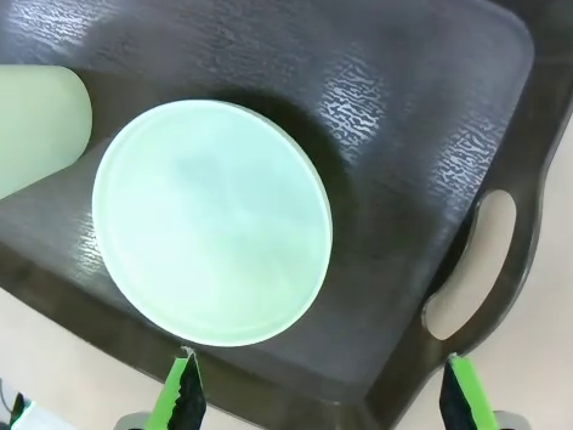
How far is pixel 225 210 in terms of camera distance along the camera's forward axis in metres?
0.227

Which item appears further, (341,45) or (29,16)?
(29,16)

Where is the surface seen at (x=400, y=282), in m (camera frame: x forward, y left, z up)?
(0.229, -0.061, -0.036)

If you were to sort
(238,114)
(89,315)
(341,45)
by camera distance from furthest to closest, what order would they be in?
(89,315) > (341,45) > (238,114)

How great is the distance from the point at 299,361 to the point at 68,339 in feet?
0.637

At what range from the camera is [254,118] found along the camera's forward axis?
16.9cm

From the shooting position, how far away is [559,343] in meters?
0.219

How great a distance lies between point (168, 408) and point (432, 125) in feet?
0.554

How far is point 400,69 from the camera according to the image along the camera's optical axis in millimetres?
199

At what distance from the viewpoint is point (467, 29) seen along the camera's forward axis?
0.186 m

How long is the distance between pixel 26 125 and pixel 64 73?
60 millimetres

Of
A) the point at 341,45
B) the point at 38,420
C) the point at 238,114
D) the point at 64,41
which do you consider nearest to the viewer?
the point at 238,114

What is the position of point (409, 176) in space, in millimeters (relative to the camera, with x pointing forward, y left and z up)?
(212, -61, 19)

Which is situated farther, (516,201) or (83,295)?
(83,295)

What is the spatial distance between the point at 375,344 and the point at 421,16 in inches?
7.04

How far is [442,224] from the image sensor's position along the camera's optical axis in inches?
8.46

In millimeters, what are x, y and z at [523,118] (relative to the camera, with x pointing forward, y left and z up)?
(185, -111, 47)

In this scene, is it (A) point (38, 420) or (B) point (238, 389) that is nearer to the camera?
(B) point (238, 389)

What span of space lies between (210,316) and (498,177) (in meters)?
0.156

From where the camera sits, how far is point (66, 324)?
0.885 feet

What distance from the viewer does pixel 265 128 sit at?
0.170 metres

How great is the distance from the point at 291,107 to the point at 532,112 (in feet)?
0.384

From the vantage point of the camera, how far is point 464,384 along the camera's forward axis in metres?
0.110
